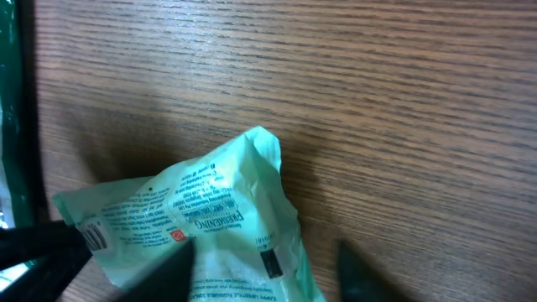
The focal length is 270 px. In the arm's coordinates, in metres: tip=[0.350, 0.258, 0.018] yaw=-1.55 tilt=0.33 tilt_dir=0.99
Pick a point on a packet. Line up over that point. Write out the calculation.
Packet: pixel (213, 200)
Where the gripper would land: (265, 250)
Error right in the image ≈ -0.015 m
Error up in the image ≈ 0.021 m
Image right, in the arm's axes = (cos(yaw), sin(yaw)) = (cos(-1.55), sin(-1.55)) = (0.021, -1.000)
Image up, in the arm's axes = (-sin(yaw), cos(yaw)) = (1.000, 0.021)
Move = error right · image right + error up · image up = -0.015 · (0.021, -1.000) + 0.021 · (1.000, 0.021) = (0.021, 0.015) m
Goal = tip + move = (0.350, 0.258) + (0.021, 0.015) = (0.371, 0.273) m
Length of the move = √(0.021² + 0.015²) = 0.026 m
Lined up already (within 0.02 m)? 0.026 ≥ 0.02, so no
